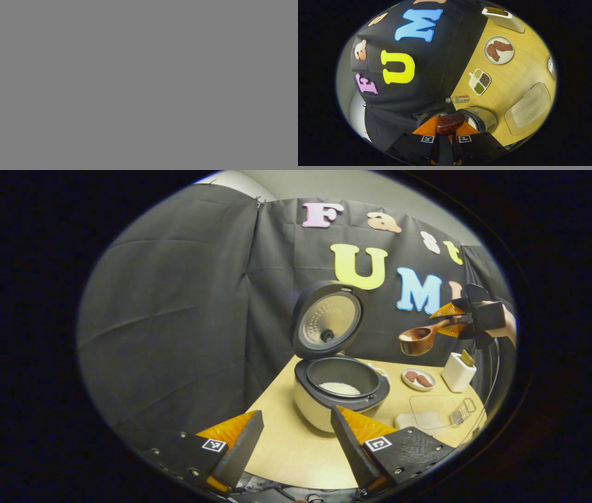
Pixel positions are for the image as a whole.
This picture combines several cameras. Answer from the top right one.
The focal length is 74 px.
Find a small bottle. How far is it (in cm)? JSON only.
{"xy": [458, 99], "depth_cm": 51.0}
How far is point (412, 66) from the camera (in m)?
0.533
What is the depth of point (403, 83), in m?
0.634
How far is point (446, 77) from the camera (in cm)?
68.7
